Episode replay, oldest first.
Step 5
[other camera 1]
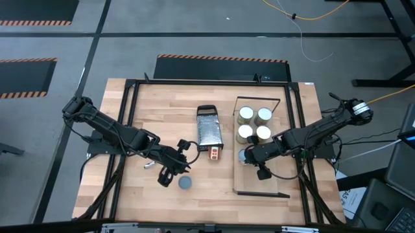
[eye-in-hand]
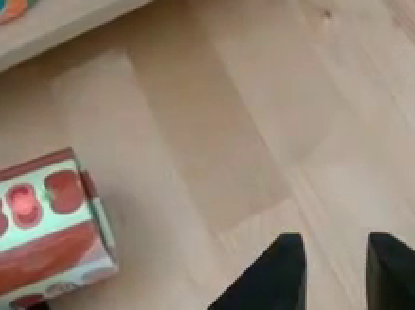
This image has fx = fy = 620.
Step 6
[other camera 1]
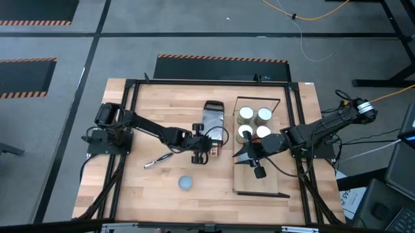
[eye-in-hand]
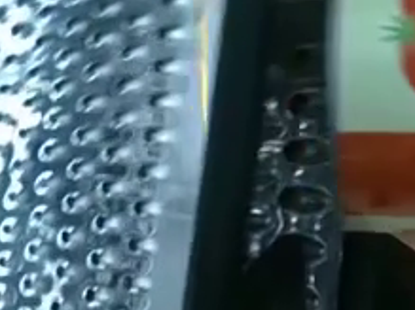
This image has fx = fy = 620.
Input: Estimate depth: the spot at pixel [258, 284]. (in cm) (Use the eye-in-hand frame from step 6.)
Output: 8.2 cm
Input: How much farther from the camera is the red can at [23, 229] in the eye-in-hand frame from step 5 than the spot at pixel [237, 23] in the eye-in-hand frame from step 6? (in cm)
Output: 16.0 cm
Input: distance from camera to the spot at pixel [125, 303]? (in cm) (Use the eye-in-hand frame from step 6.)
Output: 10.5 cm
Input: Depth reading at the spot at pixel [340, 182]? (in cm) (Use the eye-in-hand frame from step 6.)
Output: 10.0 cm
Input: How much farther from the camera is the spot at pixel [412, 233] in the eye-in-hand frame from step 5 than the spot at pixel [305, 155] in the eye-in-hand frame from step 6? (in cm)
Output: 17.9 cm
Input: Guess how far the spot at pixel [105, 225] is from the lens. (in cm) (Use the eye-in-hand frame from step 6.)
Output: 11.1 cm
